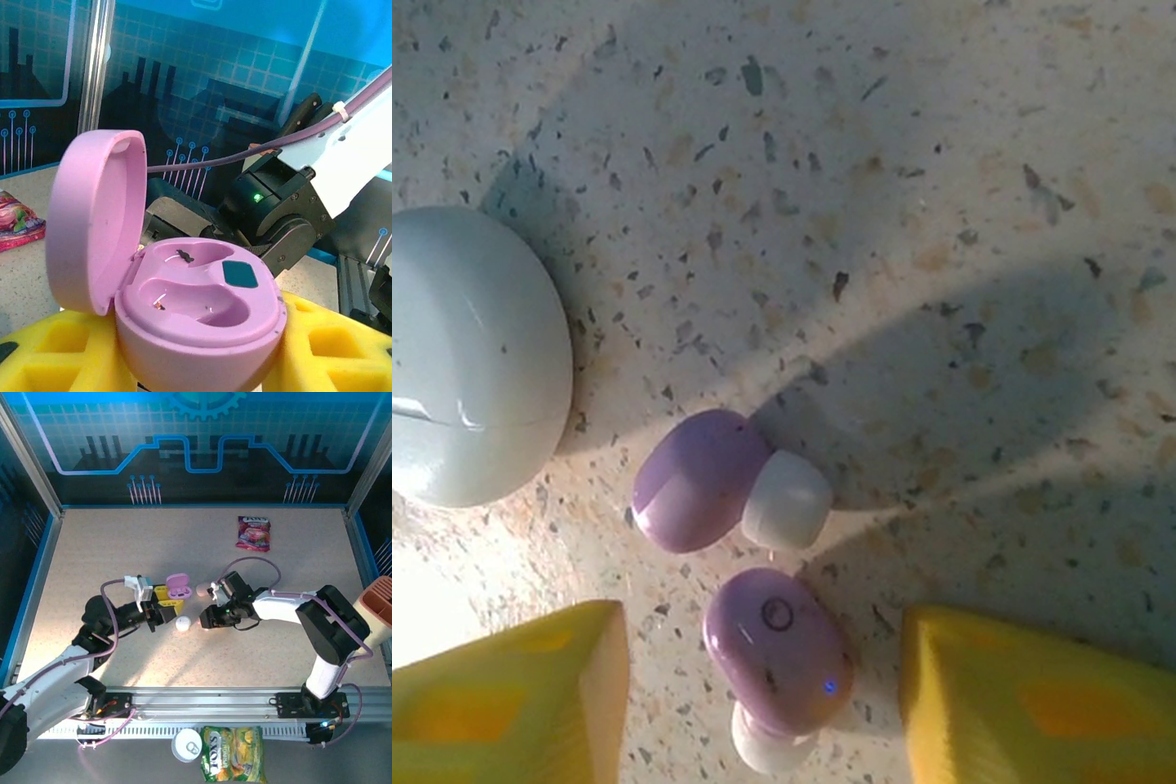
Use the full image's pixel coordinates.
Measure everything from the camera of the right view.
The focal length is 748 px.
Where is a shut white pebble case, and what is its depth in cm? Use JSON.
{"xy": [455, 354], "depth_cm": 10.6}
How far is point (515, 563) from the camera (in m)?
0.138
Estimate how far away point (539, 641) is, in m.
0.079
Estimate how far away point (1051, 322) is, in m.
0.079
